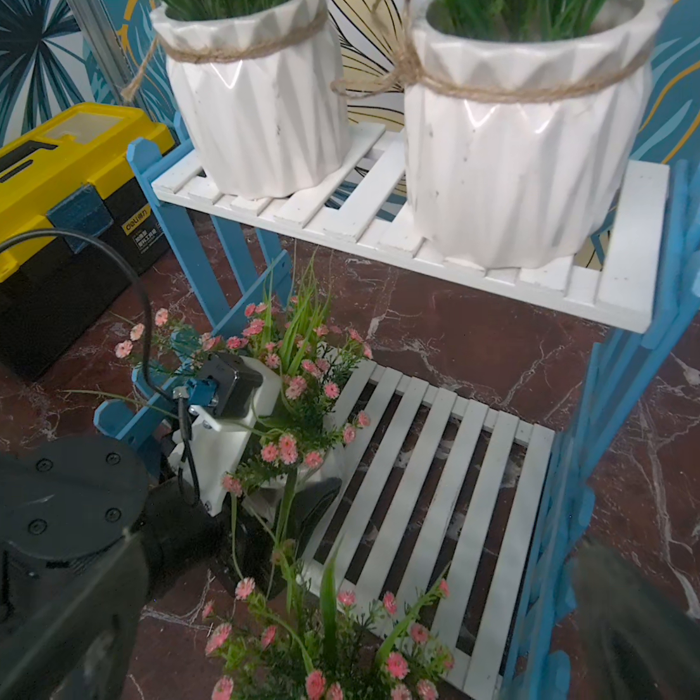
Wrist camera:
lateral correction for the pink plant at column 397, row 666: Right
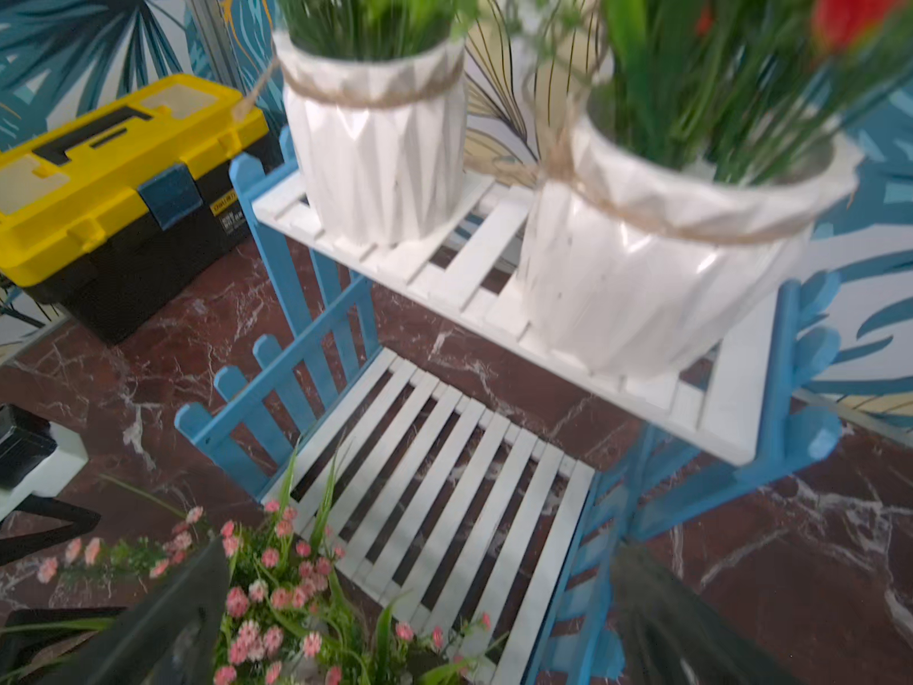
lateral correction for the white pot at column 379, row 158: Left
